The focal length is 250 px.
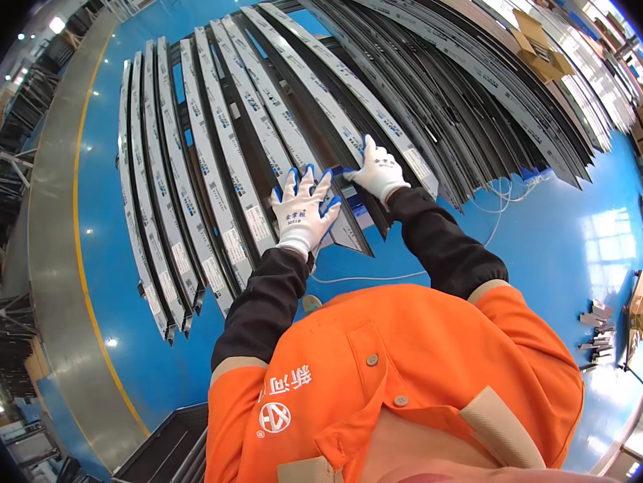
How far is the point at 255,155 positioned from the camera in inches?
22.05

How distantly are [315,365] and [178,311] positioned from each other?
428 mm

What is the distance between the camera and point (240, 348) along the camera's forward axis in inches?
10.46

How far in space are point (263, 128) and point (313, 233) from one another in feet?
0.92

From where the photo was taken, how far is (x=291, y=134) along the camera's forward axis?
503mm

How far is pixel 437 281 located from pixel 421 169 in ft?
0.87

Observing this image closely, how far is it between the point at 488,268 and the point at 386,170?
260 mm

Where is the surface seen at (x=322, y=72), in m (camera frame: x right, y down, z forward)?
(0.001, -0.475, 0.574)

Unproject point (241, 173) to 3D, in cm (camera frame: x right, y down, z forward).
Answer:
(-17.5, -14.8, 50.2)

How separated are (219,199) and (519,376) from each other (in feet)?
1.87

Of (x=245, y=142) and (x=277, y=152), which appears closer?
(x=277, y=152)

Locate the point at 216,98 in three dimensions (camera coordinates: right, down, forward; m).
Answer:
(-0.283, -0.385, 0.534)

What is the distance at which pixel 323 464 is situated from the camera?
0.11m

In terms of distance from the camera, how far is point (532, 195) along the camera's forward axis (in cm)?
132.4

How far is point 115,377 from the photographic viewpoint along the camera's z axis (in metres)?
1.38

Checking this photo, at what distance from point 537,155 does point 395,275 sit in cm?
112.5

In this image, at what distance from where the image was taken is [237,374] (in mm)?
222

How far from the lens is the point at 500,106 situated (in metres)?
0.47

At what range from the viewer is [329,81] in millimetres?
569
